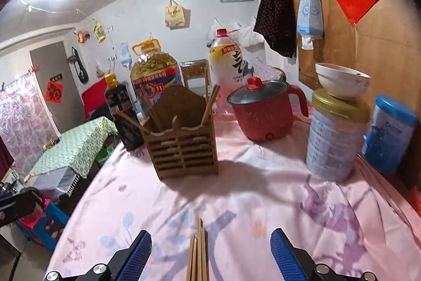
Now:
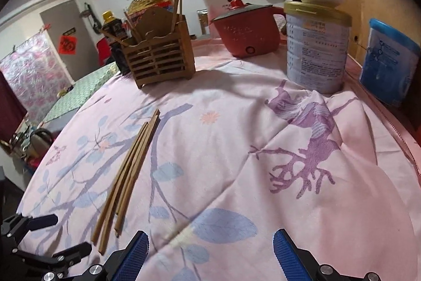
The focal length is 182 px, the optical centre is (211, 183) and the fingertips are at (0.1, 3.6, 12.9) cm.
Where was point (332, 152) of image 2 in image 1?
[362, 255]
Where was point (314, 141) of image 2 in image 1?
[348, 246]
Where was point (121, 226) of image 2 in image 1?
out of view
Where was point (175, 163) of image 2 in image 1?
out of view
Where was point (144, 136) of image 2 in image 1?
[198, 254]
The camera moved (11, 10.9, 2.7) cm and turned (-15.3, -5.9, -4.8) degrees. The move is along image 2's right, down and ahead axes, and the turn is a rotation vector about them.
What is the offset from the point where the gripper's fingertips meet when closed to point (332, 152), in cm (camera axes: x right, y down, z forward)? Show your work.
In image 1: (362, 255)
Lens distortion: too large to triangulate
Depth ~ 15.9 cm
Right of the camera ~ 12.7 cm
Down from the camera ~ -3.3 cm
Offset = (right, down, depth) - fingertips = (12.7, -3.3, 15.9) - (0.1, 3.6, 12.9) = (12.6, -6.9, 3.0) cm
Between the fingers? no
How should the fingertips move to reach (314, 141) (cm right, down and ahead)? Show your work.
In image 1: (348, 246)
Lens distortion: too large to triangulate
Depth ~ 18.5 cm
Right of the camera ~ 12.0 cm
Down from the camera ~ -5.0 cm
Offset = (right, down, depth) - fingertips = (12.0, -5.0, 18.5) - (0.1, 3.6, 12.9) = (11.9, -8.6, 5.6) cm
Between the fingers? no
